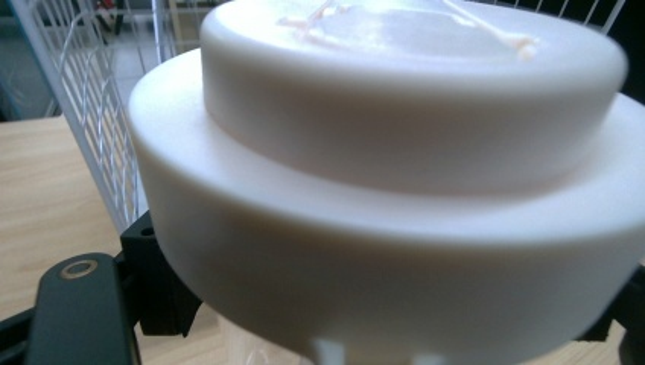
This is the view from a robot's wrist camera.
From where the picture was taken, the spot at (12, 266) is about 8.9 inches away.
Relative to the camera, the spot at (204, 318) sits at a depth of 8.1 inches.
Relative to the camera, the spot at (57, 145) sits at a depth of 13.7 inches.
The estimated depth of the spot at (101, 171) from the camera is 7.0 inches.
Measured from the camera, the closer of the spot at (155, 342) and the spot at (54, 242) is the spot at (155, 342).
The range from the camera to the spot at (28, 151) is 13.3 inches.
